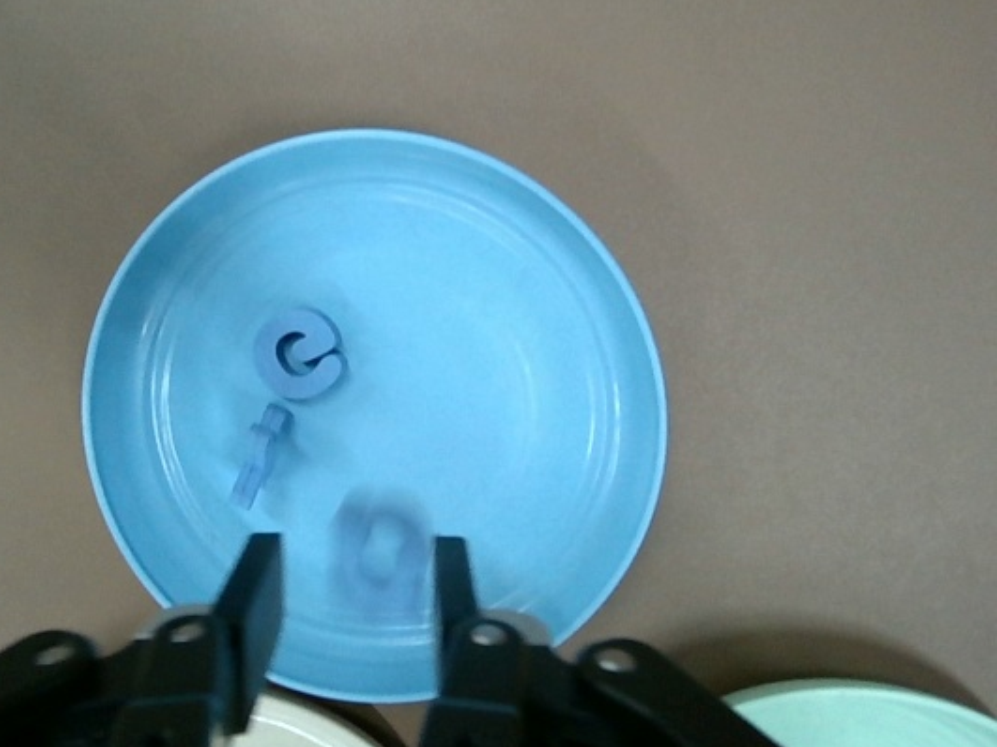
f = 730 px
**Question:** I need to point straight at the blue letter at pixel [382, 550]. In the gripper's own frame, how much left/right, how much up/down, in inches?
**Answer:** Right 0.1in / down 1.2in

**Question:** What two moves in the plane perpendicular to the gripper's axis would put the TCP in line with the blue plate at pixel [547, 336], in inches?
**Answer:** Right 2.4in / up 2.0in

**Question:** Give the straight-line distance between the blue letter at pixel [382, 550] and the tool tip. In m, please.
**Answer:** About 0.107m

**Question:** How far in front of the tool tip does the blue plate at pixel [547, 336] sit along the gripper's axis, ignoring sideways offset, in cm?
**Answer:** About 9.2cm

